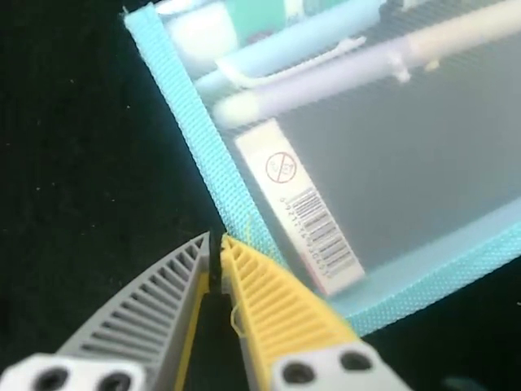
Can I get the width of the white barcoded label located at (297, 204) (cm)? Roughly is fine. About 2 cm.
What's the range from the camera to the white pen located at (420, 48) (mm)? About 172 mm.
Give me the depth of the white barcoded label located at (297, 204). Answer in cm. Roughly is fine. About 15 cm.
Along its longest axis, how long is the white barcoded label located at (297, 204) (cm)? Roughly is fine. About 8 cm.
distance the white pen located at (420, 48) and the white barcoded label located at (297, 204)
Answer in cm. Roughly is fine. About 9 cm.
